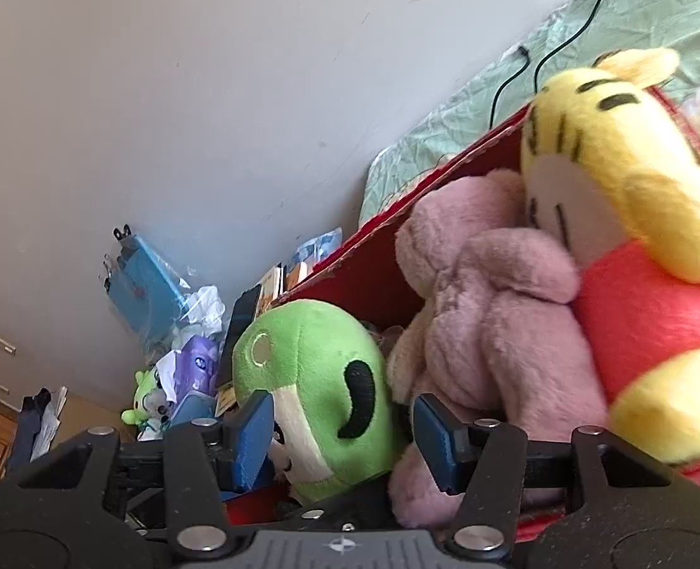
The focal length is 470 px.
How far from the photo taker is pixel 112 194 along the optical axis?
0.821 m

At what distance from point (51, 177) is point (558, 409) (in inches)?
38.29

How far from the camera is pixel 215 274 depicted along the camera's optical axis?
943 mm

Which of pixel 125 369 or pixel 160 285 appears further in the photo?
pixel 125 369

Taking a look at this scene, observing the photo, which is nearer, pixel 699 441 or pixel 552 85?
pixel 699 441

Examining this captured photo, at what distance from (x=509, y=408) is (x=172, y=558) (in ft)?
0.391

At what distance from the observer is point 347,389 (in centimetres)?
19.6

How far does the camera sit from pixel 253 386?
0.677ft

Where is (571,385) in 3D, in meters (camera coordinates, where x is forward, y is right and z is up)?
(0.130, 0.067, -0.030)

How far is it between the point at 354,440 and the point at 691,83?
1.189 ft

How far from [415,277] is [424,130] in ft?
1.529

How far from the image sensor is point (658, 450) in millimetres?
89

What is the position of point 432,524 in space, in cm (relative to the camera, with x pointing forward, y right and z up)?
(14.3, 2.8, -8.1)

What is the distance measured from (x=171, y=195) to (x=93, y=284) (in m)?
0.415

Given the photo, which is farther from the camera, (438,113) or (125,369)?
(125,369)

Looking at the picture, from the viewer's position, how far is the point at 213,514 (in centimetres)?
6.2

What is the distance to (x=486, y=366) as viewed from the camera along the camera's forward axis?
0.515 feet

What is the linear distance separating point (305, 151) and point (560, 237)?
23.89 inches

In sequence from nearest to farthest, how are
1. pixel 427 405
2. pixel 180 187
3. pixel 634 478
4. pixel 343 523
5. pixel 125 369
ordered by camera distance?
pixel 634 478 < pixel 427 405 < pixel 343 523 < pixel 180 187 < pixel 125 369

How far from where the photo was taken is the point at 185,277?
35.96 inches

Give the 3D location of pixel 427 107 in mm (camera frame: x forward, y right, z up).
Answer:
(637, 112, 252)

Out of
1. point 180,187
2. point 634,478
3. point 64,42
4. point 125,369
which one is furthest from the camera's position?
point 125,369

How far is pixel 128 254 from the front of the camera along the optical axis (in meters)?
0.880
